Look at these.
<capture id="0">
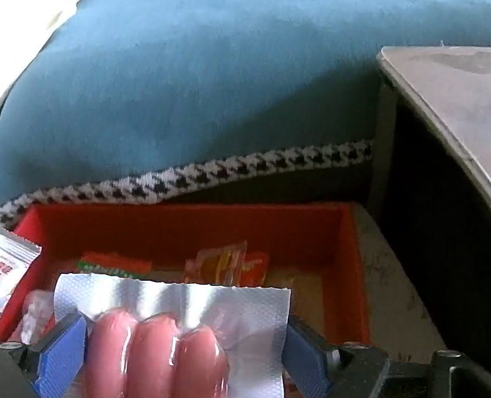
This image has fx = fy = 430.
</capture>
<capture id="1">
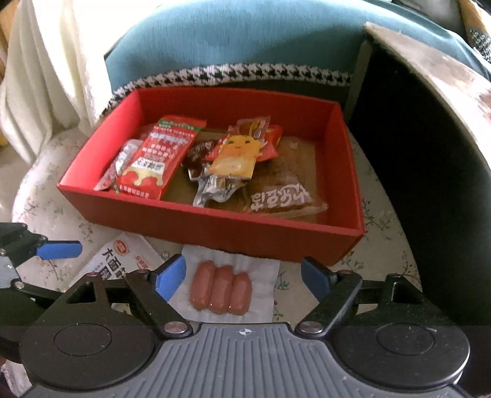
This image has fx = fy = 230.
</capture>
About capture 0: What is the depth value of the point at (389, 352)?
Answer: 29.9 cm
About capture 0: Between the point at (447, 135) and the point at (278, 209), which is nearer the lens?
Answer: the point at (447, 135)
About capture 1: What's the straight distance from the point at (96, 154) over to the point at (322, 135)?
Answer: 28.4 cm
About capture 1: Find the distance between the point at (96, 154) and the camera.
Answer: 22.4 cm
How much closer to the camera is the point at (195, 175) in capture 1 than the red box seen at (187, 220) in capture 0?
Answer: 9.9 cm
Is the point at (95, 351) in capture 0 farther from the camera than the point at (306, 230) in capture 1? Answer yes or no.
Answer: no
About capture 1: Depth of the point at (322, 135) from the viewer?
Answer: 28.0 cm
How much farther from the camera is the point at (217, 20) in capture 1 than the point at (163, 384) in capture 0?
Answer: 8.8 cm
